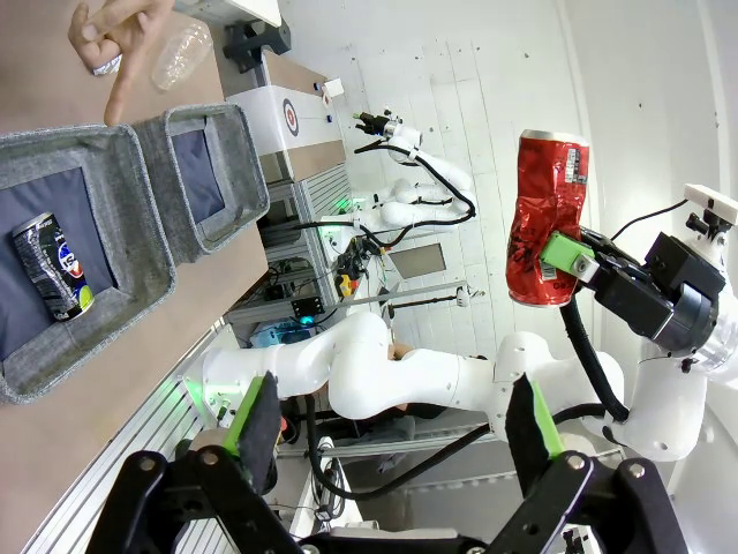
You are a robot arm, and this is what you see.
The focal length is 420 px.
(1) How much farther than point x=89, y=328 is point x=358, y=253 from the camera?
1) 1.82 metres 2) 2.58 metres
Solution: 1) 1.82 metres
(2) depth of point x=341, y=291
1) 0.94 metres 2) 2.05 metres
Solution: 2) 2.05 metres
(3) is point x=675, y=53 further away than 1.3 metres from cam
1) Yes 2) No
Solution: 1) Yes
